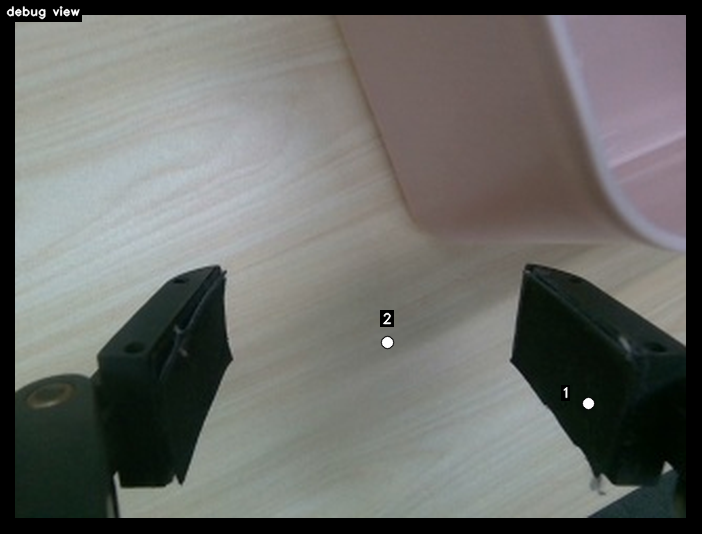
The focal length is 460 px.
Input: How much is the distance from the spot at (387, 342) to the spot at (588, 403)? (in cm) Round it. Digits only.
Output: 14
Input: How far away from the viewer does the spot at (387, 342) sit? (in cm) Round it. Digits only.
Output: 22
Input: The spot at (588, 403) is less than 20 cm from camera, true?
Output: yes
